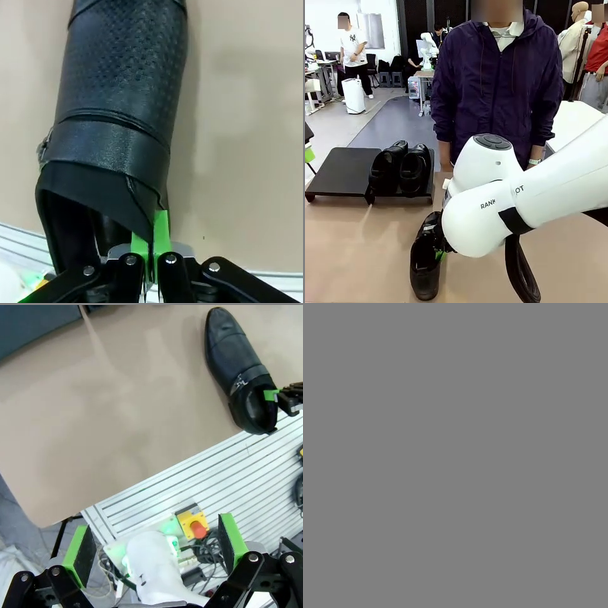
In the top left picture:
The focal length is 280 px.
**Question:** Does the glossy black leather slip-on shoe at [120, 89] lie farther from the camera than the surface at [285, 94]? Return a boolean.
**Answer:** false

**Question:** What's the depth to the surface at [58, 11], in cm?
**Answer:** 21.1 centimetres

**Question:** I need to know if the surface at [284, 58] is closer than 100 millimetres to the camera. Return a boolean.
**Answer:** false

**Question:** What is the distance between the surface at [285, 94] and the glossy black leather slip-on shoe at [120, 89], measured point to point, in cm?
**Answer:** 12.2 centimetres

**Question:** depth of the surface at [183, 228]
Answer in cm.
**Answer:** 22.8 centimetres

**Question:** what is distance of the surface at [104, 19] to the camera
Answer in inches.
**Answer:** 5.7 inches

